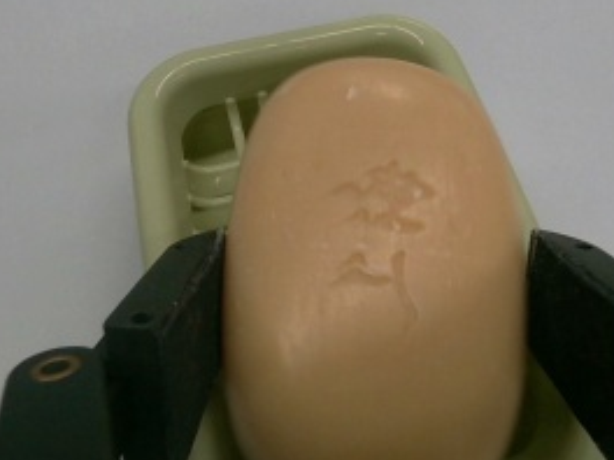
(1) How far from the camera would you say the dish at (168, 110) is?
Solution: 12.7 cm or so.
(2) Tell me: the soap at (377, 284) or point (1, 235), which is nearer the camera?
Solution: The soap at (377, 284) sits closer.
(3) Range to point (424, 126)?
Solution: 8.7 cm.
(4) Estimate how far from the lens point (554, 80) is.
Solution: It's 16.3 cm away.
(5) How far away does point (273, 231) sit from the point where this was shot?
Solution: That's 8.2 cm.
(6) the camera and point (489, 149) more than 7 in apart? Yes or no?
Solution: No
